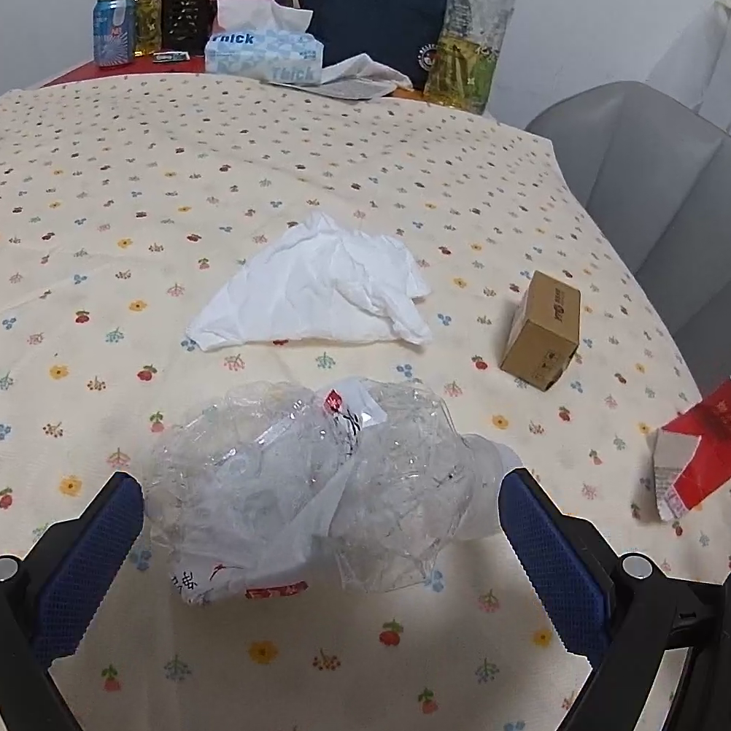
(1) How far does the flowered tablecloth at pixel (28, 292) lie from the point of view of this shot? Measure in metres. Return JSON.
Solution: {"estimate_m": 0.184}
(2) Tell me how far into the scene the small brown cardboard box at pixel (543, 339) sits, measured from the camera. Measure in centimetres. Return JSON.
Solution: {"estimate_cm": 17.1}
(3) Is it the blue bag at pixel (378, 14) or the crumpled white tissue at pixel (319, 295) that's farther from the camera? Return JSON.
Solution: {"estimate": "blue bag"}
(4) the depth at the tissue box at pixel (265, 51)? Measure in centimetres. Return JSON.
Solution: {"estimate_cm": 43.4}
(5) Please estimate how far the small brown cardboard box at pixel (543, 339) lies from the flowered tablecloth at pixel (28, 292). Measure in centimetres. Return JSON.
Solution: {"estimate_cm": 23.6}
